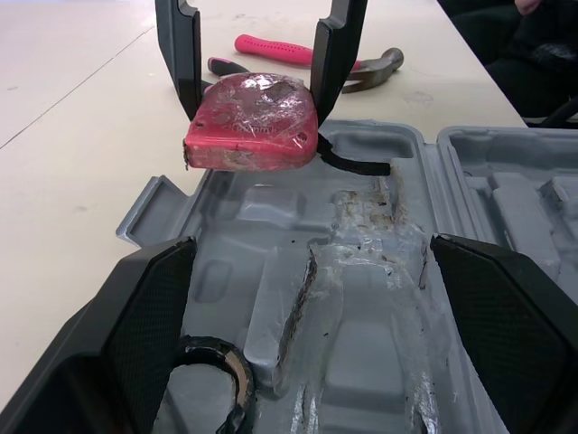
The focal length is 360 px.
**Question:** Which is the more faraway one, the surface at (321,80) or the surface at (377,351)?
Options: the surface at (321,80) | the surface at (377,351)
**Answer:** the surface at (321,80)

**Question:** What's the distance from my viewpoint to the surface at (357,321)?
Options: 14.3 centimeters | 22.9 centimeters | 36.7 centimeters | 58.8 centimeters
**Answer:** 14.3 centimeters

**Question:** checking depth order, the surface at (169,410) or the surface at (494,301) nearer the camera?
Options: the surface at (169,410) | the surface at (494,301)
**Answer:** the surface at (494,301)

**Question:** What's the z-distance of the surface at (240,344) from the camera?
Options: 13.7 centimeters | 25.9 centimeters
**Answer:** 13.7 centimeters

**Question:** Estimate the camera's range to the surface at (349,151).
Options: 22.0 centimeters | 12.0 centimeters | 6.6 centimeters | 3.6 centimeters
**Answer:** 22.0 centimeters

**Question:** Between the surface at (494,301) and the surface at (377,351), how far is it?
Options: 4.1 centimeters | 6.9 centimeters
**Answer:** 6.9 centimeters

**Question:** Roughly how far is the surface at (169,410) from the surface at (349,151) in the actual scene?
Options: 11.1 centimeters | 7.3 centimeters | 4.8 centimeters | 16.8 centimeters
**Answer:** 16.8 centimeters

